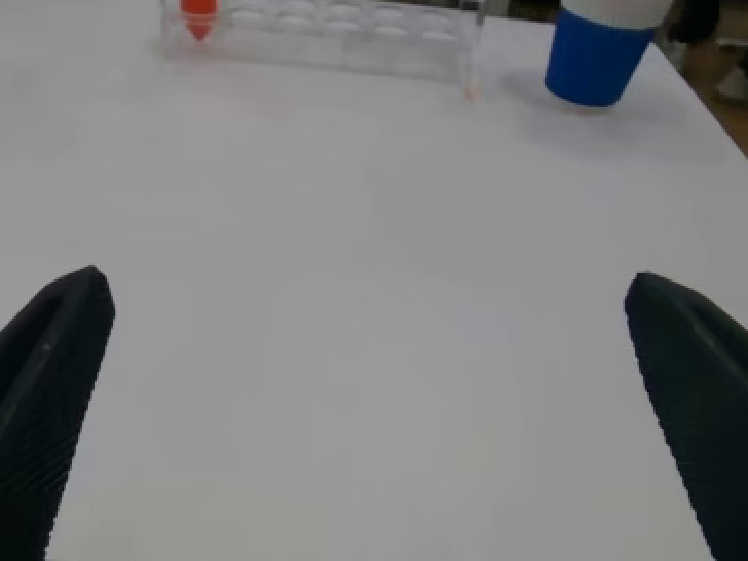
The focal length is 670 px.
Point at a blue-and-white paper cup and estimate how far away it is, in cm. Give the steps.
Pixel: (615, 7)
Edge pixels: (558, 24), (649, 42)
Span in the image = sqrt((649 - 558)^2 + (42 - 24)^2) = 93 px
Actual span ≈ 6.3 cm
Distance from the camera = focal length * actual span / span in the image = 670 * 6.3 / 93 = 45.4 cm
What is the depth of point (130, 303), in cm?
31.2
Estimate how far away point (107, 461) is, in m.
0.251
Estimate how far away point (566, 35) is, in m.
0.479
